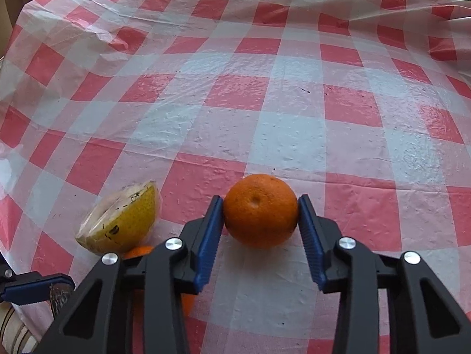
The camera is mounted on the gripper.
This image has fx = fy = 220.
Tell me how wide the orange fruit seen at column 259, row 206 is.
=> It measures about 1.5 inches.
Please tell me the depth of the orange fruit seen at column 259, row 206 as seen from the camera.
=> I'd estimate 4.1 inches.
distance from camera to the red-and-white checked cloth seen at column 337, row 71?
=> I'd say 9.5 inches.
